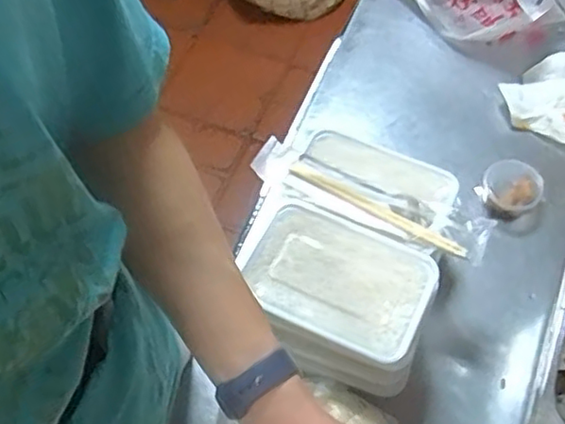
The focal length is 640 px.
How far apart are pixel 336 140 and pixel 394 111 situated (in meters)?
0.197

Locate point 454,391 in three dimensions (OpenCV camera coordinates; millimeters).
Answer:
(185, 192, 657)

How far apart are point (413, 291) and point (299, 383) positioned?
17.9cm

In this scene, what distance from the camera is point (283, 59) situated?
201.9 centimetres

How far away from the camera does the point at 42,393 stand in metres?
0.339

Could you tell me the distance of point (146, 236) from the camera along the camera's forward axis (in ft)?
1.453

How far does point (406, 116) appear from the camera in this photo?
855 millimetres

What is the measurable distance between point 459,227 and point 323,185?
142 mm

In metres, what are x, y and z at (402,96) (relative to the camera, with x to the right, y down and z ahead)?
(0.167, -0.154, 0.880)

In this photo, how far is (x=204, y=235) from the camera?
0.454m

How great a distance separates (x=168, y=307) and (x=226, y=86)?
5.286ft

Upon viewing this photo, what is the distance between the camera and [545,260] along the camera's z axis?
71.9 cm

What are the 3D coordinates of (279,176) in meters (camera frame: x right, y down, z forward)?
(-0.001, -0.034, 0.655)

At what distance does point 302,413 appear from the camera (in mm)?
422

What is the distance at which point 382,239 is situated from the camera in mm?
601

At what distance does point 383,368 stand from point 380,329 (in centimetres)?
3.7

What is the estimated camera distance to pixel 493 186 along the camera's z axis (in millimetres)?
773
